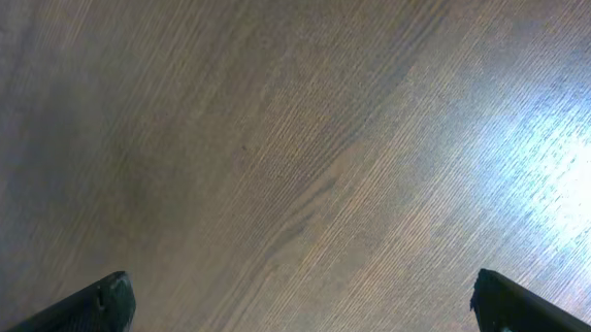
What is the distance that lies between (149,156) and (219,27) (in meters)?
0.135

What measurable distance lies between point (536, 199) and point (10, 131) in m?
0.493

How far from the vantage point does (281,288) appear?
31.4 cm

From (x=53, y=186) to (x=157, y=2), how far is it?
0.207 metres

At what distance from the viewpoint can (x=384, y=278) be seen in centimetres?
30.2

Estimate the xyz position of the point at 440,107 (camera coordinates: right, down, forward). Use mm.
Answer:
(121, -49, 279)

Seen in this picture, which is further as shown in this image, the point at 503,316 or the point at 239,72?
the point at 239,72

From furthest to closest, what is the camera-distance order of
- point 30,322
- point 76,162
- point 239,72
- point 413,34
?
point 76,162 → point 239,72 → point 413,34 → point 30,322

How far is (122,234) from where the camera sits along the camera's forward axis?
32.8cm

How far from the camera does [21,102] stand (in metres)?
0.325

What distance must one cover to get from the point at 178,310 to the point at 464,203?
287 millimetres

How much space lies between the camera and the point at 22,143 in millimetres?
330

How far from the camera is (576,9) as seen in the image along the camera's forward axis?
258 mm

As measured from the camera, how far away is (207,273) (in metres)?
0.322

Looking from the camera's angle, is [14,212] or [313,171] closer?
[313,171]

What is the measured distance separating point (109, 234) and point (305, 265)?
19.6 cm

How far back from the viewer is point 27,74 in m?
0.321

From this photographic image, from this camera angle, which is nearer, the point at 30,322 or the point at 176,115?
the point at 30,322

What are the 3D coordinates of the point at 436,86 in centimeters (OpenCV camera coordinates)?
(11.7, -6.6, 27.7)

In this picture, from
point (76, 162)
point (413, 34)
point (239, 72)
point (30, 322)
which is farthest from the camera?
point (76, 162)

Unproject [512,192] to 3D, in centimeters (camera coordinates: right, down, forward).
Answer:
(18.2, 2.2, 27.9)

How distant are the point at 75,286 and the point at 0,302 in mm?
94

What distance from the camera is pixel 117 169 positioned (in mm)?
321
